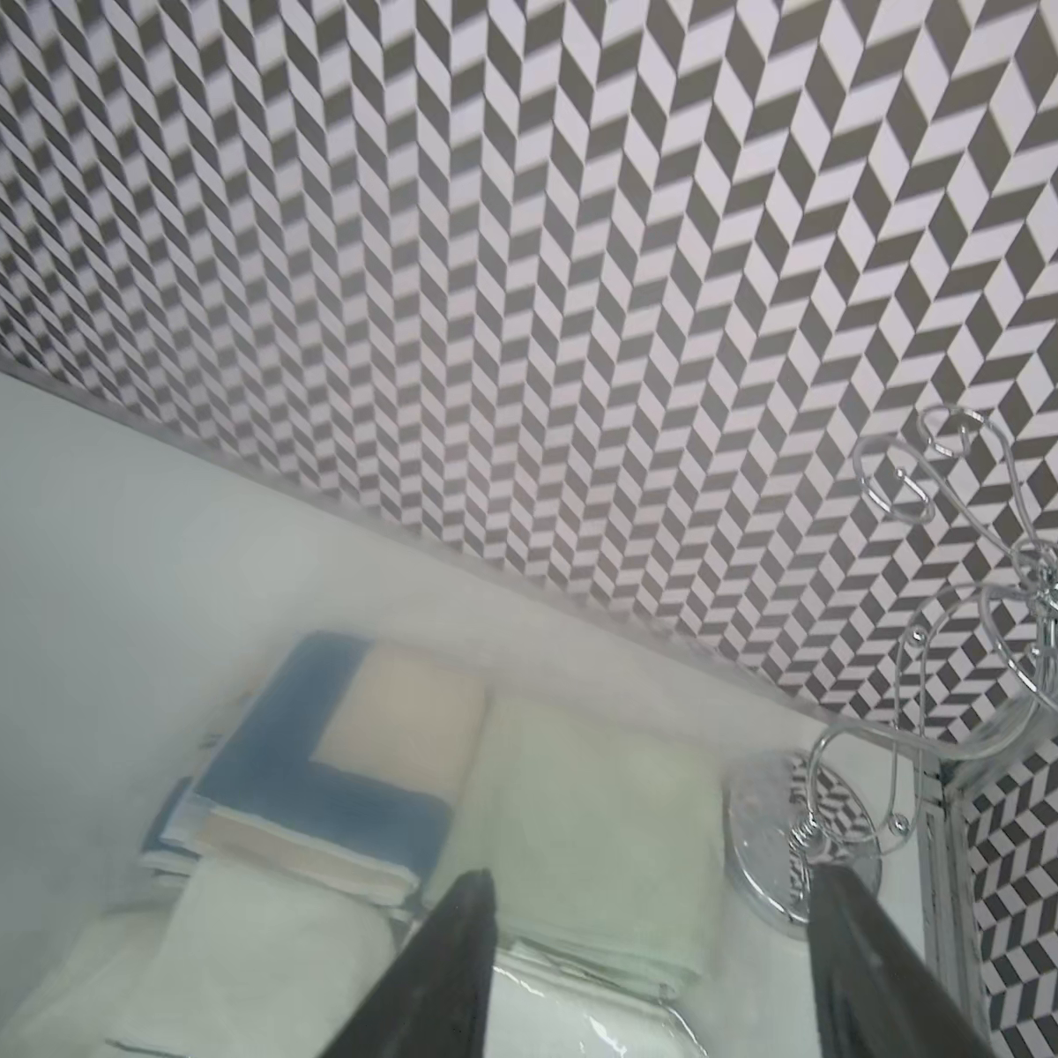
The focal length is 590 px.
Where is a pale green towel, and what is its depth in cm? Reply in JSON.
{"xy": [592, 824], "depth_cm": 47.6}
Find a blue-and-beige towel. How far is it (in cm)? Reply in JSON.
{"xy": [327, 791], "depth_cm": 43.1}
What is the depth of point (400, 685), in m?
0.509
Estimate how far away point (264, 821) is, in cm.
41.1
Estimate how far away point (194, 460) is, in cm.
66.4
